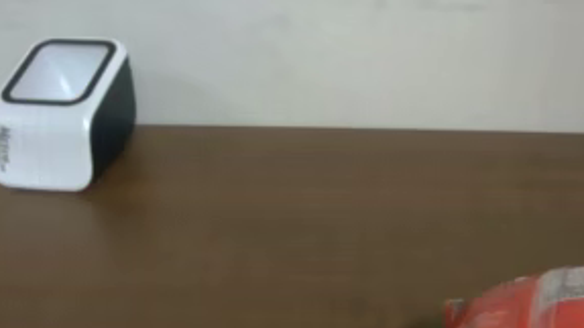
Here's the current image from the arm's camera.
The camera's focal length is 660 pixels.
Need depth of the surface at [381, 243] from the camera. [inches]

Approximately 17.7 in.

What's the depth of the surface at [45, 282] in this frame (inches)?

Approximately 16.9 in.

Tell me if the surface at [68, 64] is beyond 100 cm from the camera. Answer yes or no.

No.

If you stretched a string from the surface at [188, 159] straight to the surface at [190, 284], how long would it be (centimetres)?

Approximately 18.6 cm.

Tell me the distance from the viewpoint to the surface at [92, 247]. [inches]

Approximately 18.3 in.

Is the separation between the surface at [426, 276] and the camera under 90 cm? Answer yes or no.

Yes.

